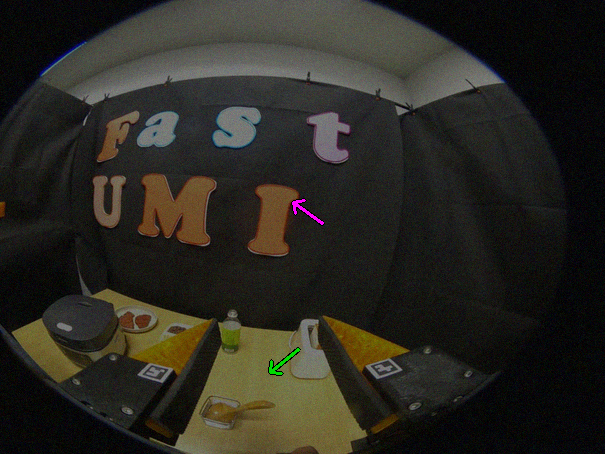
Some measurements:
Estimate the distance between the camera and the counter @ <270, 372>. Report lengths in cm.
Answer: 46.9 cm
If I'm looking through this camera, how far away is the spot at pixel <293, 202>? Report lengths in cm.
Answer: 76.9 cm
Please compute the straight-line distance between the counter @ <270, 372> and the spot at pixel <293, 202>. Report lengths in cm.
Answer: 69.0 cm
